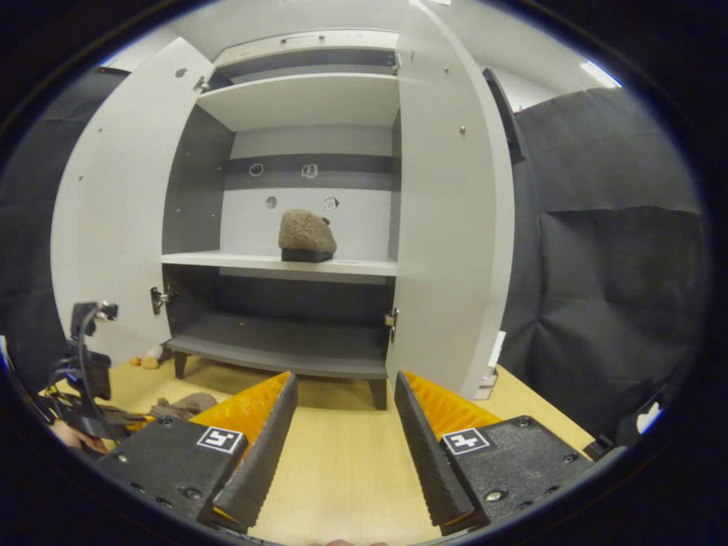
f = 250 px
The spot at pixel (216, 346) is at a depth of 39 centimeters.
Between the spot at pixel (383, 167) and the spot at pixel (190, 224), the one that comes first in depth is the spot at pixel (190, 224).
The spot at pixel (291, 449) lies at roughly 27 centimeters from the camera.
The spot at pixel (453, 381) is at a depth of 15 centimeters.
